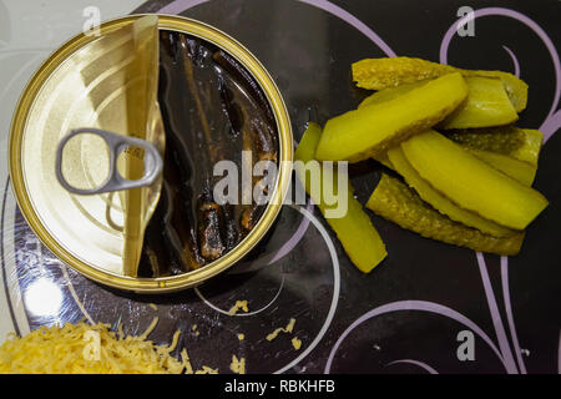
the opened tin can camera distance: 293 mm
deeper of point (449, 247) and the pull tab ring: point (449, 247)
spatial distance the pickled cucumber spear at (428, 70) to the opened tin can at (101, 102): 126 mm
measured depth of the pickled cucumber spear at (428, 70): 309 mm
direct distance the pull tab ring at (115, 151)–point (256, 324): 108 mm
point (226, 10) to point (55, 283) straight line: 131 mm
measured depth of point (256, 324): 315 mm
